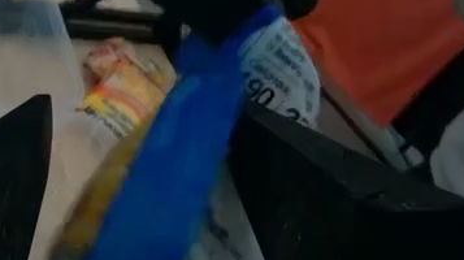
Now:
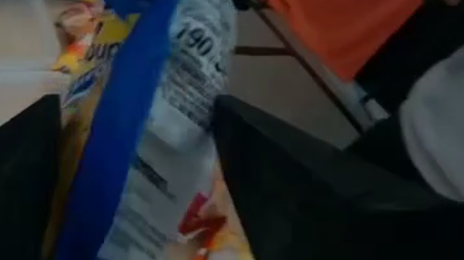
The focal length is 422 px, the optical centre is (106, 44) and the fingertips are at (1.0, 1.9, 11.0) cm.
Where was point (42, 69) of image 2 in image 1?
[68, 108]
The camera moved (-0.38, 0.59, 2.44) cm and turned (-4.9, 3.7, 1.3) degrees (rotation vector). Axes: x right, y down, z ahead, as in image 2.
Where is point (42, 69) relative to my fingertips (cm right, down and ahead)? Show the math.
Match in image 1: (68, 108)
Lens distortion: small
Without the rotation = (68, 108) rotated by (4.9, -3.7, -1.3) degrees = (42, 73)
Parallax in y = 73 - 69 = 4 px, too small to triangulate
Depth by eye: about 34.9 cm
Right of the camera = (x - centre x) * depth / focal length = (42 - 106) * 34.9 / 422 = -5.3 cm
Down from the camera = (y - centre y) * depth / focal length = (69 - 44) * 34.9 / 422 = 2.1 cm
From the fingertips = (right, down, depth) - fingertips = (-5.3, 2.1, 34.9) - (1.0, 1.9, 11.0) = (-6.3, 0.2, 23.9) cm
Between the fingers? no
